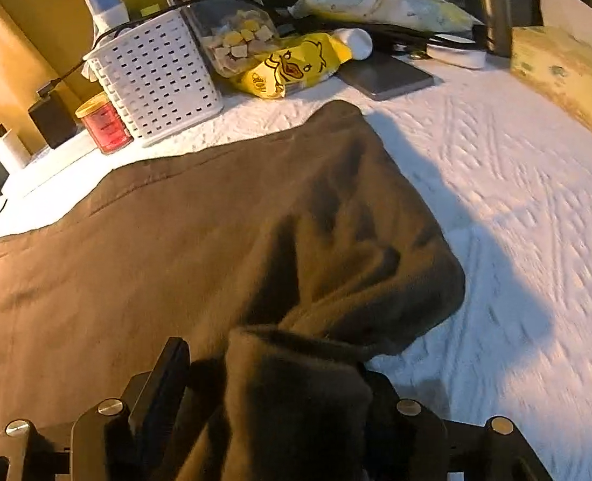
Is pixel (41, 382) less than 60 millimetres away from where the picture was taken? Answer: No
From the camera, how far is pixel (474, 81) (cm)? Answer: The depth is 23.9 centimetres.
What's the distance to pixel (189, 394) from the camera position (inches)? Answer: 4.4 inches.
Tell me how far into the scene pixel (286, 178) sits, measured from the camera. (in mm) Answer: 183 millimetres from the camera.
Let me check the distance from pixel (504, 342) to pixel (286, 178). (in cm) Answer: It's about 13.8 centimetres.
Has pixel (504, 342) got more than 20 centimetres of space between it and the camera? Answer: No
